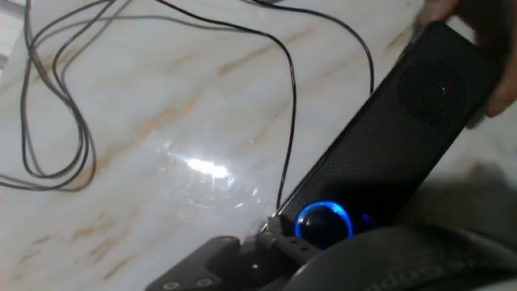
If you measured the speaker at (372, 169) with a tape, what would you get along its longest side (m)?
0.139 m
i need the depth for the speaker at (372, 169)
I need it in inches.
8.7 in
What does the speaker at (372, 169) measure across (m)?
0.057 m
